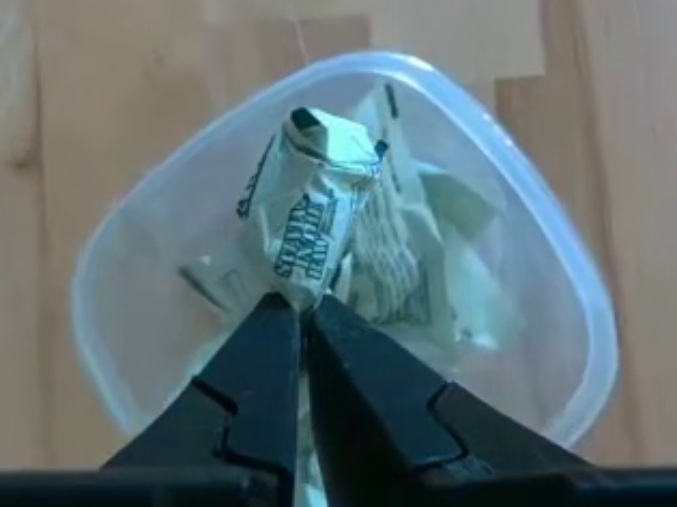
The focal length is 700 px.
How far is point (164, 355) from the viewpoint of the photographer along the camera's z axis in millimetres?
176

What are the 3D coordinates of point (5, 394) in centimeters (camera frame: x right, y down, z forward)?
(-8.7, 3.7, 17.4)

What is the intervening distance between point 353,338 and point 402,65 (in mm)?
107

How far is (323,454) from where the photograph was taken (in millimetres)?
97

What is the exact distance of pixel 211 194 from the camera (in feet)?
0.578

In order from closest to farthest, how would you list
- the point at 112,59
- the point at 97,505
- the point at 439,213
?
the point at 97,505 → the point at 439,213 → the point at 112,59

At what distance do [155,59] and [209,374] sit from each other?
0.401ft

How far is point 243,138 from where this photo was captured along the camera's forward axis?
0.579ft

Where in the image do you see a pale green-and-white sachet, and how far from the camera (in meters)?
(310, 218), 0.108 meters

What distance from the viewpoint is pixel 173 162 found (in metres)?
0.176

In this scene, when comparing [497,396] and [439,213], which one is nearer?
[439,213]

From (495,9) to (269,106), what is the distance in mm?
63

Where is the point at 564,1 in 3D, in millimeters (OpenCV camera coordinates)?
(57, -64, 183)

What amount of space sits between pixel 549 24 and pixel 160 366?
0.132 metres

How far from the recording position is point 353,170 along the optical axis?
110mm

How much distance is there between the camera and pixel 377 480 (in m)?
0.075

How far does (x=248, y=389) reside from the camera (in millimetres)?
74

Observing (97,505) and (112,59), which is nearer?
(97,505)
